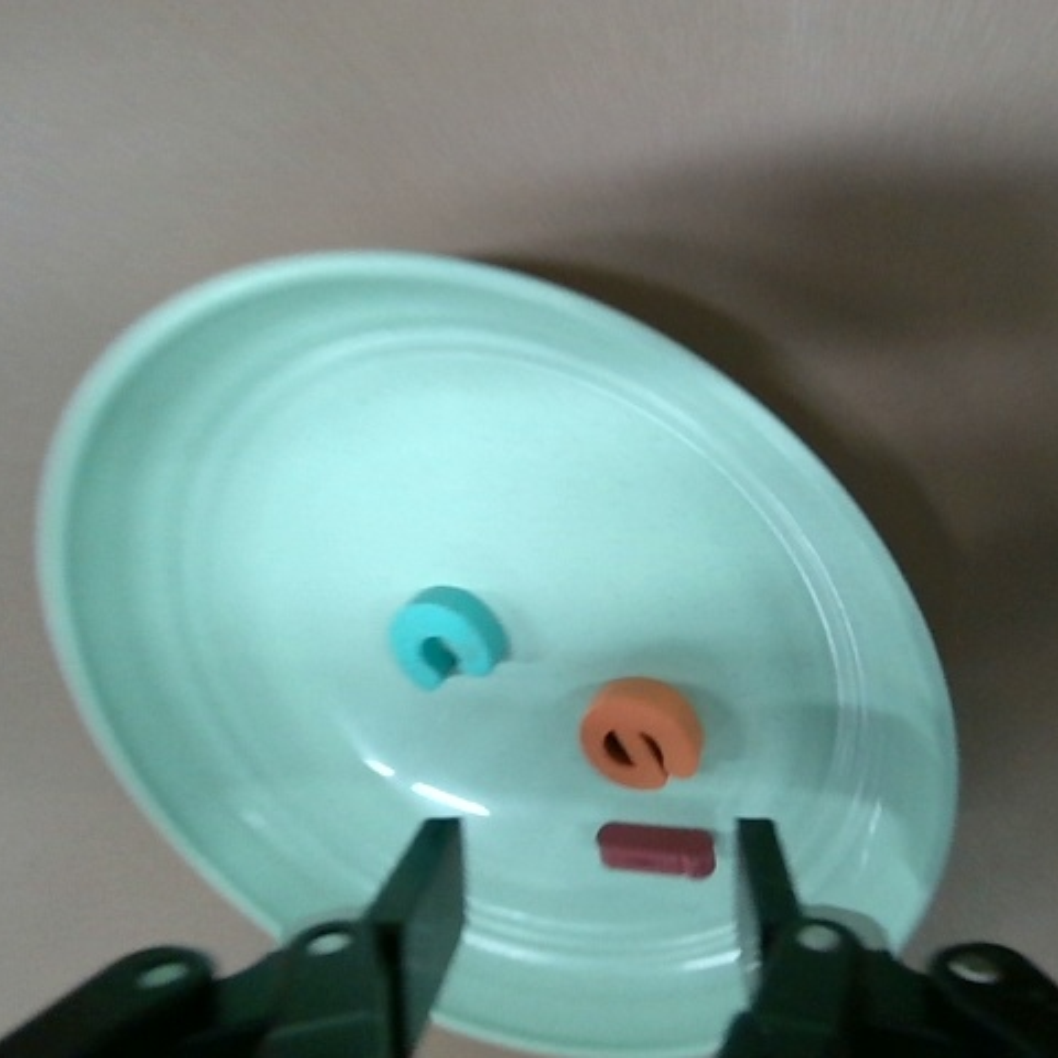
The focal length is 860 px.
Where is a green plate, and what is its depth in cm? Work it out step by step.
Pixel: (206, 439)
Opposite edges: (64, 415), (935, 890)
Span in pixels = sqrt((935 - 64)^2 + (890 - 415)^2) = 992 px
Physical span ≈ 19.1 cm
Depth = focal length * physical span / span in pixels = 860 * 19.1 / 992 = 16.6 cm
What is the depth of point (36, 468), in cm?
20.3
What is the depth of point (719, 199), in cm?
13.9
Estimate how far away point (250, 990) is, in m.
0.111
